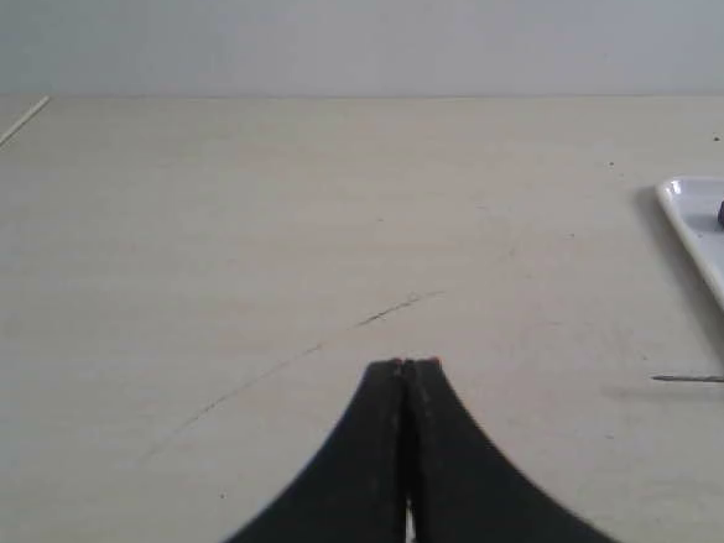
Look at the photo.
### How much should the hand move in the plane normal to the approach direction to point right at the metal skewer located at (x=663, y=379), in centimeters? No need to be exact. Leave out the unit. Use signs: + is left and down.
(-15, 12)

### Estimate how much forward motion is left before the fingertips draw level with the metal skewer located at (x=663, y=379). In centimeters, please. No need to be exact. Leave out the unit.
20

